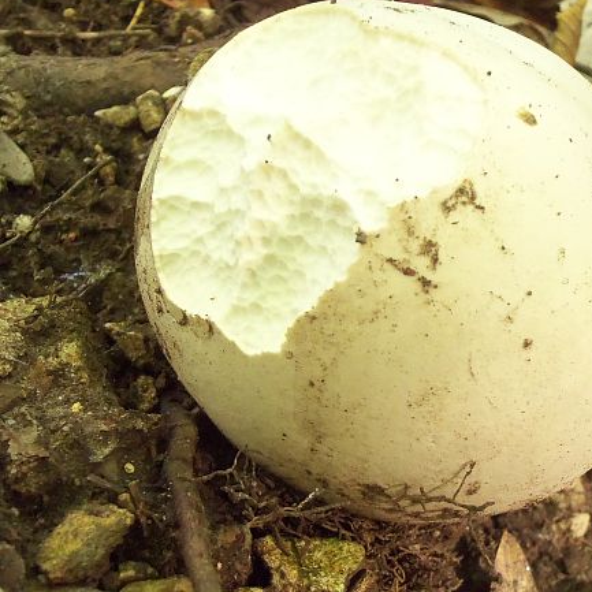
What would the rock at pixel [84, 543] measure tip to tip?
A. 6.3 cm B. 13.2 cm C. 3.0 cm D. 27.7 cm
C
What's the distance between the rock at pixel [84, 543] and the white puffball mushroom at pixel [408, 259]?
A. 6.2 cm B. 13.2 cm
B
